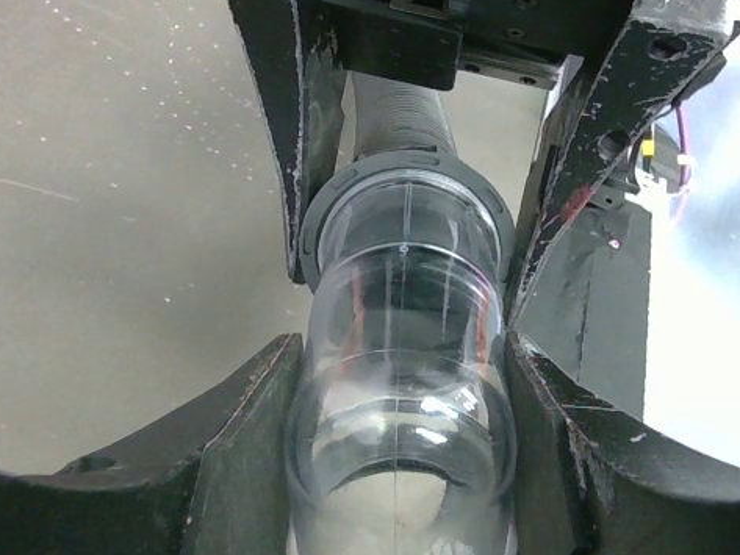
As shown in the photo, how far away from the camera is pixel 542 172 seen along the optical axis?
7.13 inches

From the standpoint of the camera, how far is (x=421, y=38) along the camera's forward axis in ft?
0.583

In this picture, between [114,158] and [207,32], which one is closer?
[114,158]

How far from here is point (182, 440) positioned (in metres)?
0.086

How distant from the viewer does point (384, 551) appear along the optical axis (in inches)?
4.15

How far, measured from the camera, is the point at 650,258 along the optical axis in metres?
0.481

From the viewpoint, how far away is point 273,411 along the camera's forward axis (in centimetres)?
10.6

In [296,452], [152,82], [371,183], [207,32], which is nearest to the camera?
[296,452]

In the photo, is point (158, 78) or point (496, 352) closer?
point (496, 352)

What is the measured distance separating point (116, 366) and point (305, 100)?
207mm

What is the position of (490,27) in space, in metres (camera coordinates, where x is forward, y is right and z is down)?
(0.165, 0.033, -0.068)

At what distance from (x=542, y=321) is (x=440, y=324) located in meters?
0.308

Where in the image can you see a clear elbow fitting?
[402,490]

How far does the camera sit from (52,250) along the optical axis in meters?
0.333

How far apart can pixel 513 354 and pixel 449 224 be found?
4.7cm

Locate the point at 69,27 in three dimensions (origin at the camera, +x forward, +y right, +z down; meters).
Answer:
(0.401, -0.195, -0.163)

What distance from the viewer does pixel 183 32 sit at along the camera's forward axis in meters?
0.432

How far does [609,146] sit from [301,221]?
9.5 cm
